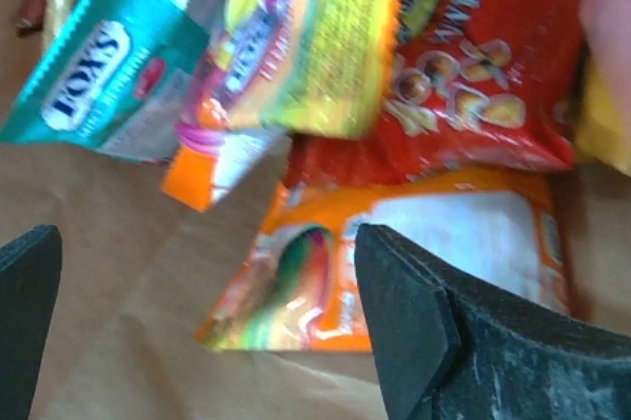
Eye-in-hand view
[request] Could you tell me how far to the left or right the teal packet @ (108, 85) is from the fingers, in m? A rough figure will do. Answer in JSON. Positive means right.
[reply] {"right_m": -0.04}
[request] tcp to the teal packet @ (108, 85) along the approach axis, how far
(in m) A rough figure will do. Answer in JSON.
[reply] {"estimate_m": 0.08}
